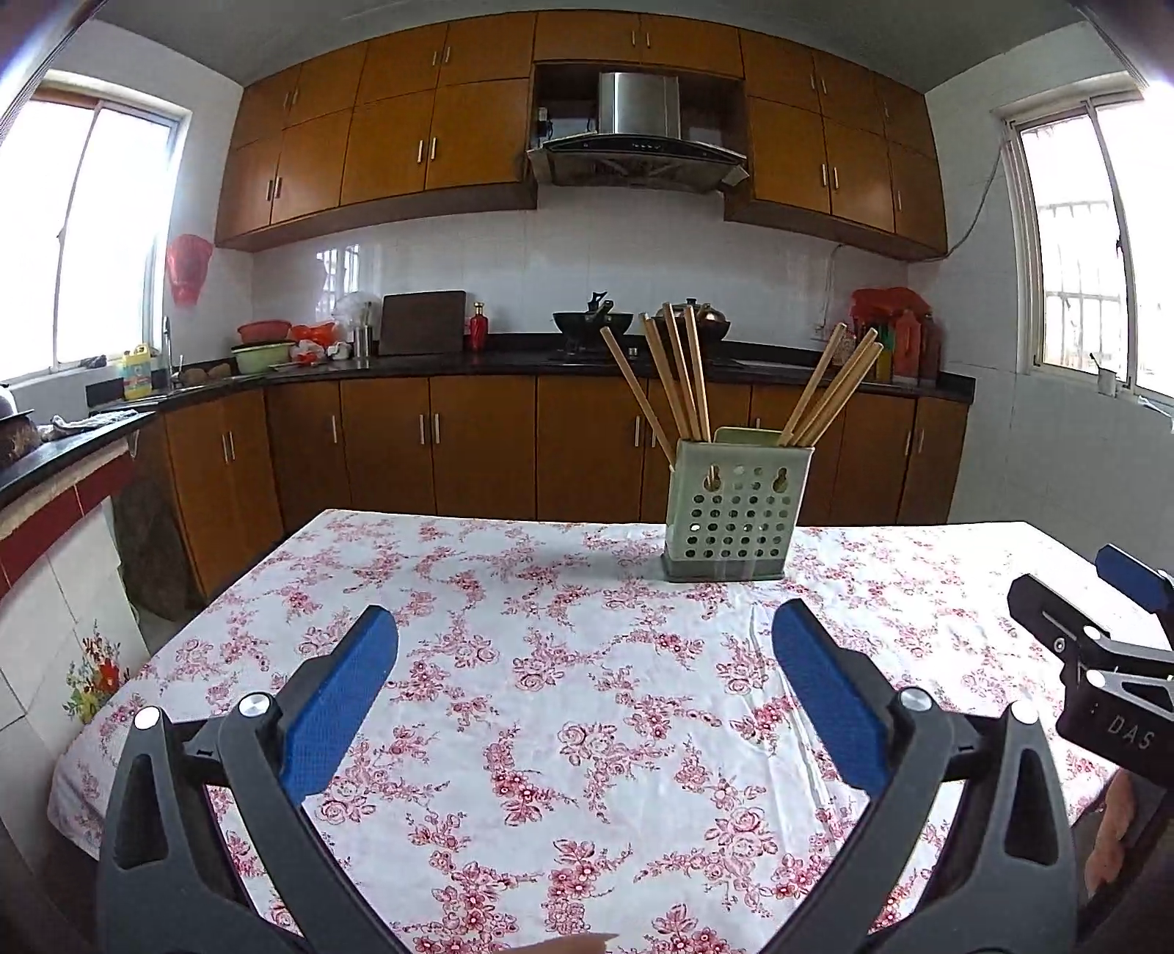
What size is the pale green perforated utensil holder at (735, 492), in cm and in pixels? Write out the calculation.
Actual span ≈ 15.3 cm
Edges: (730, 580), (745, 428)
Apparent span = sqrt((745 - 730)^2 + (580 - 428)^2) = 153 px
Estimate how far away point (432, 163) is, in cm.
140.0
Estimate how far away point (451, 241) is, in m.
1.84
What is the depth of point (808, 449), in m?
0.38
